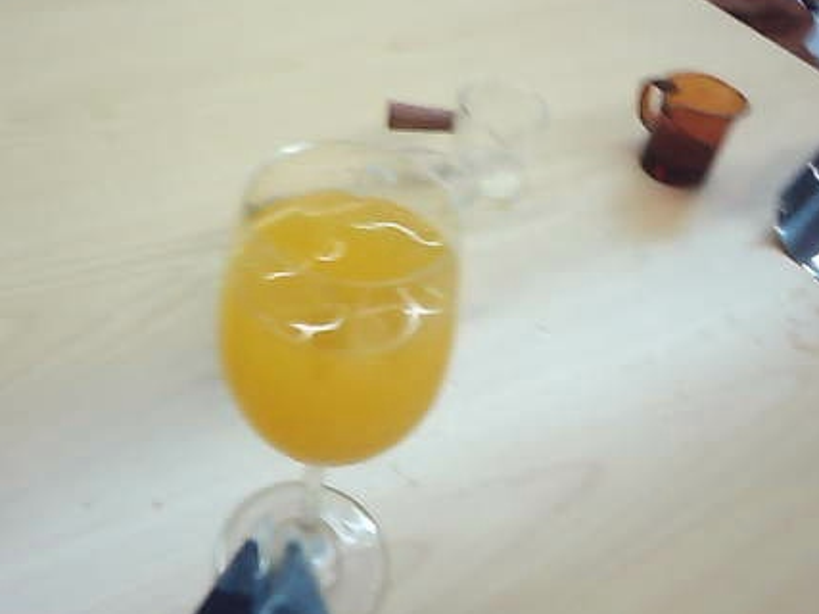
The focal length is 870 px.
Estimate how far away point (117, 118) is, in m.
0.609
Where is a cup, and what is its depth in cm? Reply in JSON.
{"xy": [687, 110], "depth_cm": 58.6}
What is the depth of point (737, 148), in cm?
66.7
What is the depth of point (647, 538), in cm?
40.7
